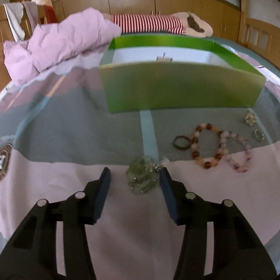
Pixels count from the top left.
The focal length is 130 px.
Query: Need the camera-distance difference: the spot at [65, 64] minus the green box at [177, 88].
Result: Something like 188 millimetres.
Query: The spot at [71, 209] closer than the spot at [234, 112]? (Y/N)
Result: Y.
Query: Say the depth of the spot at [25, 141].
Result: Roughly 140 millimetres.
Query: Which of the spot at [124, 197] or the spot at [183, 125] is the shorter distance from the camera?
Result: The spot at [124, 197].
Query: What's the depth to the spot at [135, 180]?
Result: Estimated at 119 millimetres.
Query: Tell me the distance between the spot at [183, 125] and the green box at [177, 88].
Result: 47 millimetres
